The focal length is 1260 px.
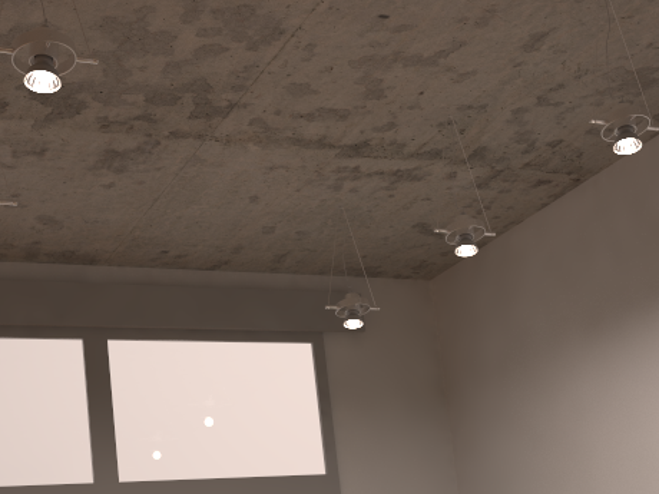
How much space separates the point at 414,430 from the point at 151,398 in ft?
4.05

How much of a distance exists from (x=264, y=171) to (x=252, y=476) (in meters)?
1.41

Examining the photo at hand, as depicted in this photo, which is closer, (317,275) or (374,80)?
(374,80)

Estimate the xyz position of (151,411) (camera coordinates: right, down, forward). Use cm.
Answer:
(-73, 67, 515)

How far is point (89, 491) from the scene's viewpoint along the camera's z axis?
16.1ft

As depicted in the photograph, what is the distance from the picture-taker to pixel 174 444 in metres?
5.14

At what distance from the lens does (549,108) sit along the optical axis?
427 centimetres

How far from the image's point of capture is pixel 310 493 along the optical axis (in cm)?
532

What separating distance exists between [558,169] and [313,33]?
1.50m

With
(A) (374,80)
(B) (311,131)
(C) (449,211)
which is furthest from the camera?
(C) (449,211)

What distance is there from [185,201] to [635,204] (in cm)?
164

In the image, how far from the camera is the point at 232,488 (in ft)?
17.0

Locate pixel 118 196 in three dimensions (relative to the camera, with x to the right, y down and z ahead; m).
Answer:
(-0.75, -0.17, 4.60)

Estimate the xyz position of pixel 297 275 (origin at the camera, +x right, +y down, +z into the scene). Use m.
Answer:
(-0.14, 0.13, 5.67)

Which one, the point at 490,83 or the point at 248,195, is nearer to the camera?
the point at 490,83

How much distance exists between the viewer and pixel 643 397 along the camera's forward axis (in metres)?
4.54

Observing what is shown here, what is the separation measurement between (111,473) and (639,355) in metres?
2.10

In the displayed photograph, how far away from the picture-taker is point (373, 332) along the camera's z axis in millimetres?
5737

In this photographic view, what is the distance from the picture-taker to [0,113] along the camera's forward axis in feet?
12.8

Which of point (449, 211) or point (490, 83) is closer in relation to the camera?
point (490, 83)

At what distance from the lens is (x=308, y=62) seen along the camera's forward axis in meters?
3.80

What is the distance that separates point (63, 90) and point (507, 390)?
2400 millimetres

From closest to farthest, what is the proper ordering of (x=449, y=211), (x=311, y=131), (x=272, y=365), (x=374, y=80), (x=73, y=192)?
(x=374, y=80)
(x=311, y=131)
(x=73, y=192)
(x=449, y=211)
(x=272, y=365)
